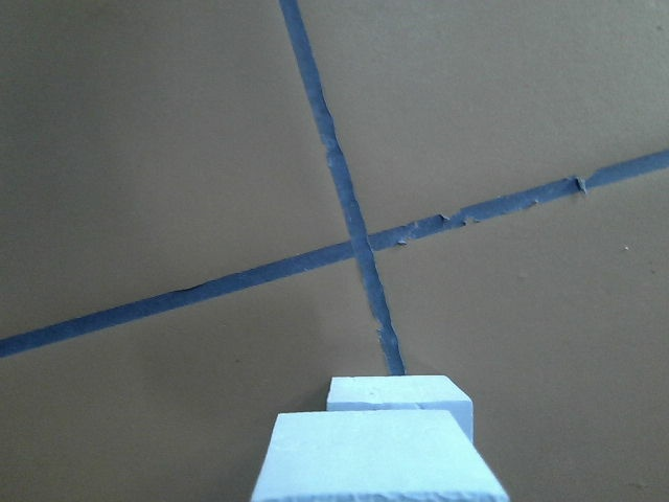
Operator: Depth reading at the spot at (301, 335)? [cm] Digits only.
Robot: 26.5
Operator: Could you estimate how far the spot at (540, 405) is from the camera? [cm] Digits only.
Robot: 26.1
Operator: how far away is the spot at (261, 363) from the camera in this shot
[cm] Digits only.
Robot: 26.4
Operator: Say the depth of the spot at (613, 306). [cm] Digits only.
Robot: 26.6
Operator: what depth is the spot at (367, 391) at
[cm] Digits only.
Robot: 22.6
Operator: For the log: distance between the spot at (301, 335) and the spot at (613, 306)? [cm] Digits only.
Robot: 17.1
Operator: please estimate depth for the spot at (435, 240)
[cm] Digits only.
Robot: 26.9
